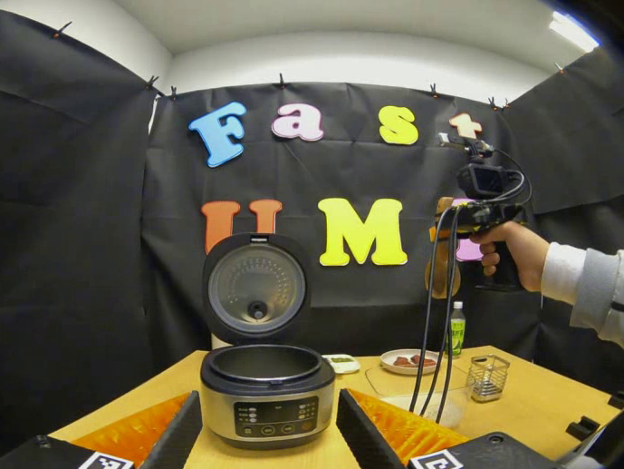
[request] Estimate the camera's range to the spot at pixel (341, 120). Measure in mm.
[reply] 1226
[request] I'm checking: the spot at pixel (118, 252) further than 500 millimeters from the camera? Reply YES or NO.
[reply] YES
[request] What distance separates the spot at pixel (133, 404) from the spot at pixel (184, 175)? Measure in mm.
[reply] 1000
